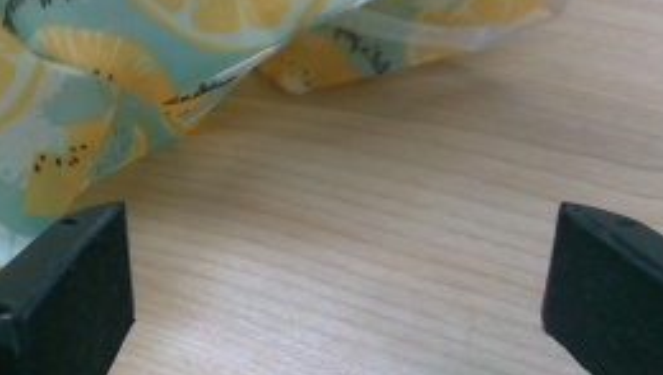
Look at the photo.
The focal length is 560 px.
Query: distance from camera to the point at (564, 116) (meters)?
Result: 0.179
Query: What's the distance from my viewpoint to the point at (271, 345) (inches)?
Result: 5.8
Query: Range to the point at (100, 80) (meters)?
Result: 0.151
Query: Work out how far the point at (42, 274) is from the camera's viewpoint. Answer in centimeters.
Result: 7.0
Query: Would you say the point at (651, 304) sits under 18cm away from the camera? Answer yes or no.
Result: yes
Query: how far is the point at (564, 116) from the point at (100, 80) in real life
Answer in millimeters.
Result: 140
